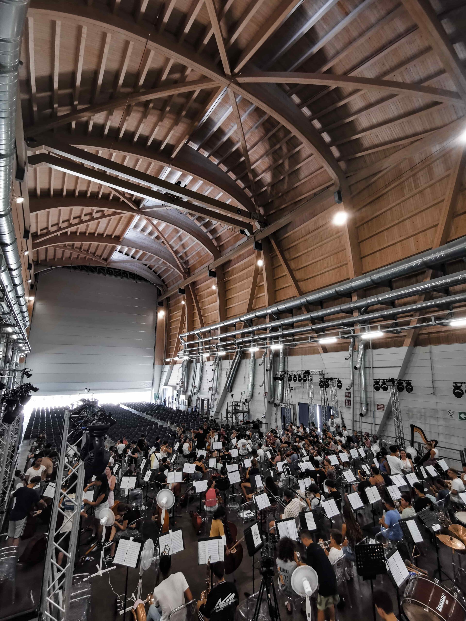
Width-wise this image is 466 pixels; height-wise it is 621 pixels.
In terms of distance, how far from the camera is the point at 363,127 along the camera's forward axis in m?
13.6

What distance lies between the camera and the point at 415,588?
381 centimetres

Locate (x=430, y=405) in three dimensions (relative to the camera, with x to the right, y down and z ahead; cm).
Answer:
(826, 399, 1216)

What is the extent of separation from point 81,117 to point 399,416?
18.1 metres

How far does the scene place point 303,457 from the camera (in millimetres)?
11000

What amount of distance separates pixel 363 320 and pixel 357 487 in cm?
853

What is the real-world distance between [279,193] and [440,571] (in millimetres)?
18484

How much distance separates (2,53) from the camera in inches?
119

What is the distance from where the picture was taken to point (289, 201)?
18.7 m

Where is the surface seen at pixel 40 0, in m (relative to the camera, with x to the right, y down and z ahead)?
(-5.29, -8.51, 7.96)

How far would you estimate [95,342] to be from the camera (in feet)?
114

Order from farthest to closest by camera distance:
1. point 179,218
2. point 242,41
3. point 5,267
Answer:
point 179,218 > point 242,41 > point 5,267

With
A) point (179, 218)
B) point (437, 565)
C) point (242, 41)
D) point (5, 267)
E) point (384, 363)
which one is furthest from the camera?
point (179, 218)

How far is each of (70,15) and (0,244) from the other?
6838 millimetres

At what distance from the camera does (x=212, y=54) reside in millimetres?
11586

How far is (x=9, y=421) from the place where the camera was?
951 centimetres

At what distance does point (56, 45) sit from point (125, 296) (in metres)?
30.3

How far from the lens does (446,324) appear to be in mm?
11344

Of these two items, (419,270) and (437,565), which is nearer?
(437,565)

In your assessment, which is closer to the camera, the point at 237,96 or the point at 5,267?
the point at 5,267

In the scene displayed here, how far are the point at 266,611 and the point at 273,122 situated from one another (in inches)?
725

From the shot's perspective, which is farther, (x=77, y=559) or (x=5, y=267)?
(x=5, y=267)

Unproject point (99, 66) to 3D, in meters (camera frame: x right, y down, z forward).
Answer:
(-4.99, -9.11, 10.84)
